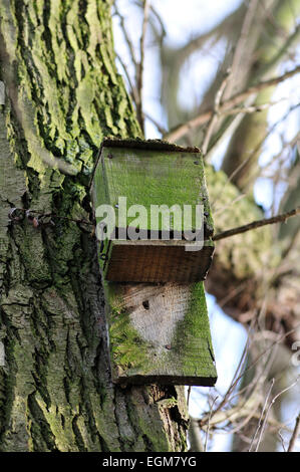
**Question:** The nest box at (x=155, y=262) is how far from the camera in m?
**Answer:** 1.33

**Question:** How much distance separates the camera from the surface at (x=2, y=135) in m?
**Answer:** 1.53

**Question:** Calculate the distance from the surface at (x=2, y=135) to the nest box at (x=155, y=262). (in m)
**Answer:** 0.37

**Question:** Estimate how far the surface at (x=1, y=397) lies from the surface at (x=44, y=98) in the physical scene. (in m)
**Answer:** 0.58

**Question:** Guess how far the surface at (x=1, y=397) is from the lens. (in m)
**Answer:** 1.24

**Question:** How far is the surface at (x=39, y=358) from where the picture was taken in m?
**Answer:** 1.29

**Question:** Along the viewing direction, how far away is the surface at (x=44, y=98) in m?
**Answer:** 1.62

